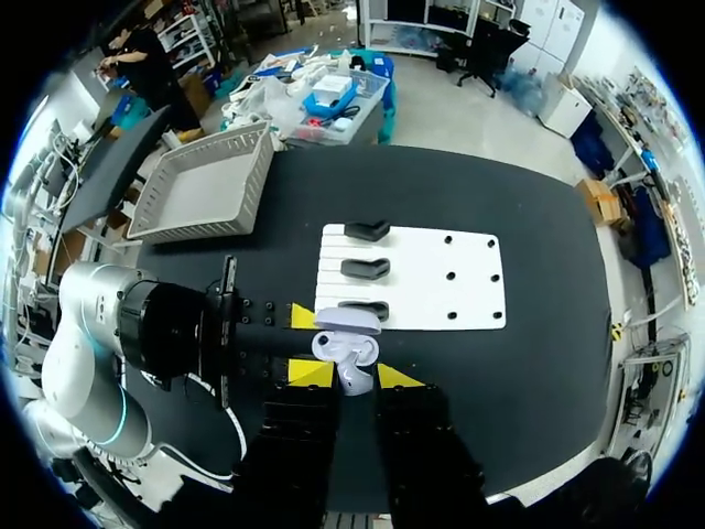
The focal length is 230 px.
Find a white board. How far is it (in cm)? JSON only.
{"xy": [420, 294], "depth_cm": 33.4}
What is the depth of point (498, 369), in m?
0.30
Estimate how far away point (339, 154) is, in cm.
42.5
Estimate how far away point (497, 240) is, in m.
0.35
